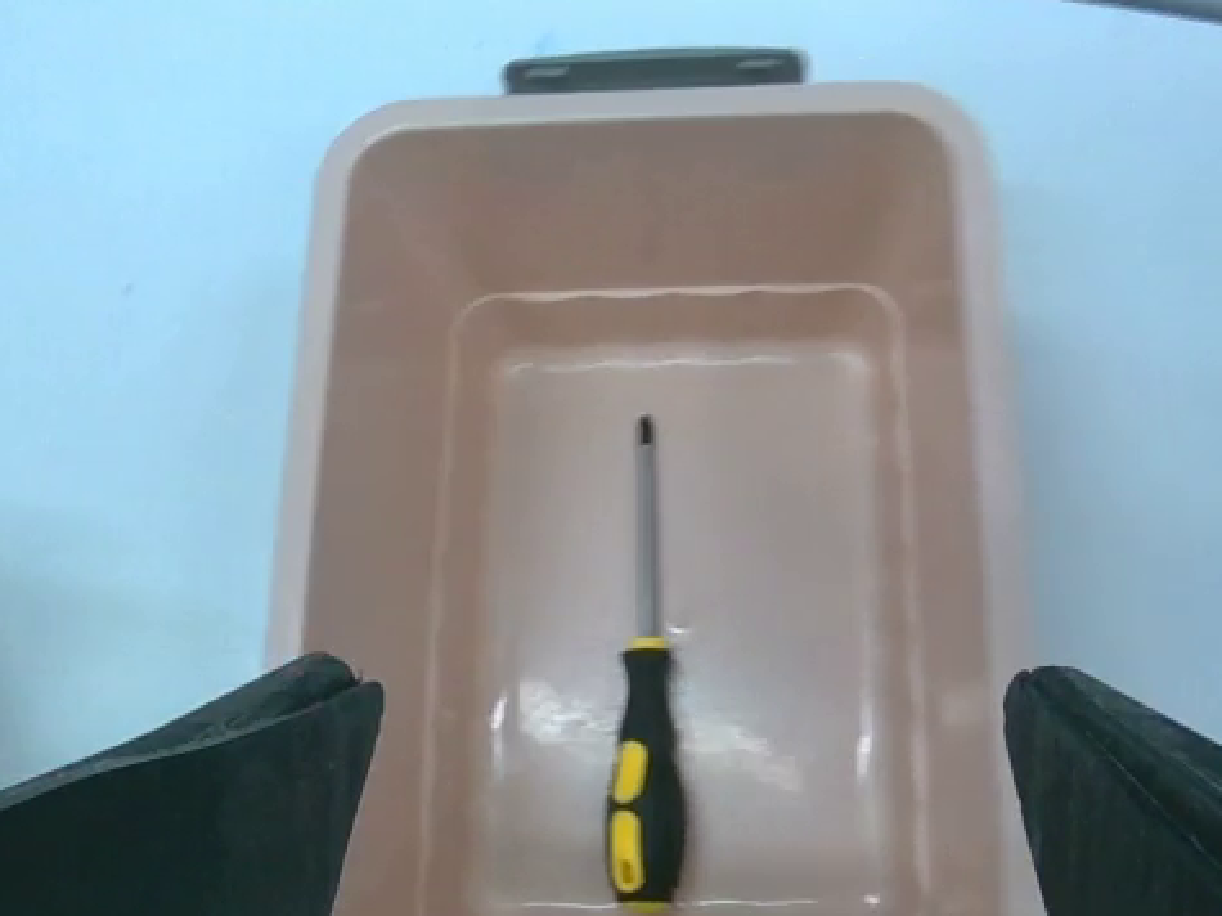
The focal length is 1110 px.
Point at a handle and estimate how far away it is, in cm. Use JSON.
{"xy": [688, 65], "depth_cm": 37.1}
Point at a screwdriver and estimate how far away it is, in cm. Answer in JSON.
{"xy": [644, 783], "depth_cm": 41.9}
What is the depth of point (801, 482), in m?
0.462
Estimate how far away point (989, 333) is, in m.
0.332
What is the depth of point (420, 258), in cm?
40.1
